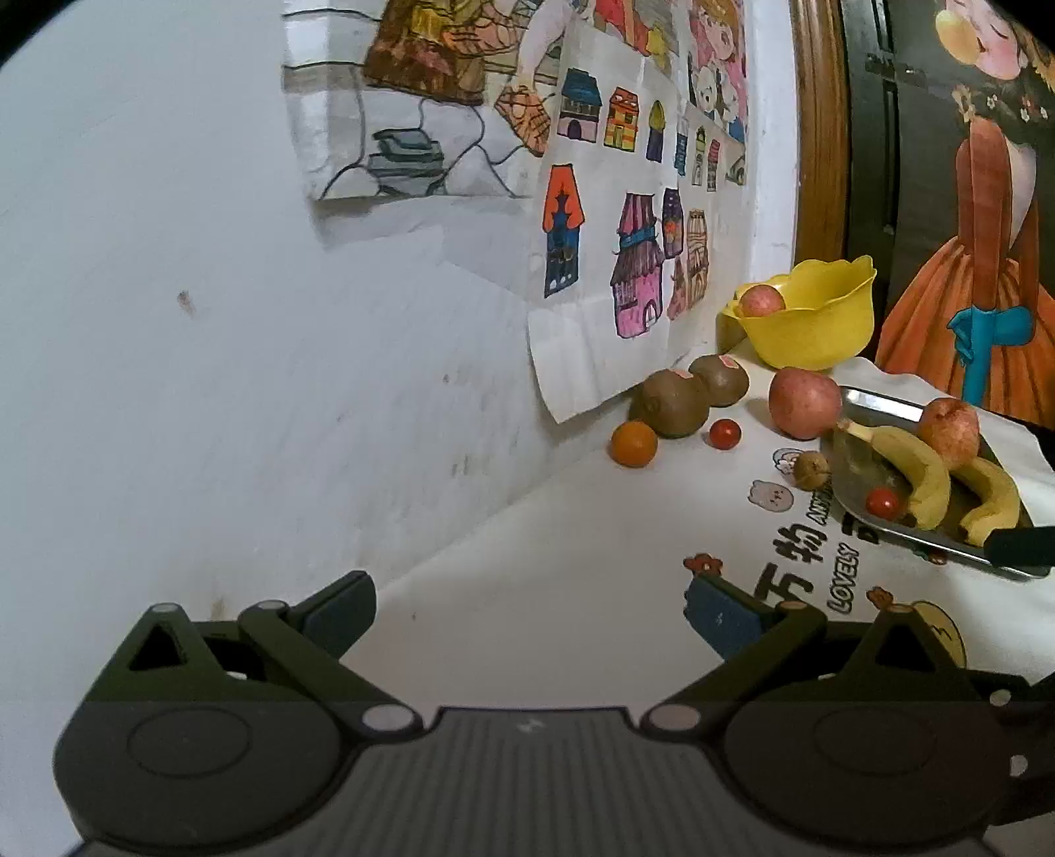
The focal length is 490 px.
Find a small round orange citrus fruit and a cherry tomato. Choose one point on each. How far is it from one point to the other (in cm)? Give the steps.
Small round orange citrus fruit: at (635, 444), depth ≈ 32.8 cm
Cherry tomato: at (723, 436), depth ≈ 35.8 cm
Offset in the image plane ≈ 7.9 cm
Depth offset = 35.8 - 32.8 = 3.0 cm
Straight-line distance = √(offset in the image plane² + depth offset²) = √(7.9² + 3.0²) = 8.5 cm
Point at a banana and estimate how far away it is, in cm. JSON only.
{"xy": [921, 465], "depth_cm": 29.3}
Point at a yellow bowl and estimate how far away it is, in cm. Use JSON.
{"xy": [825, 325], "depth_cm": 45.4}
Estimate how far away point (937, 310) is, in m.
0.696
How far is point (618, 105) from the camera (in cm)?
26.3
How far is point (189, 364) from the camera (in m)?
0.129
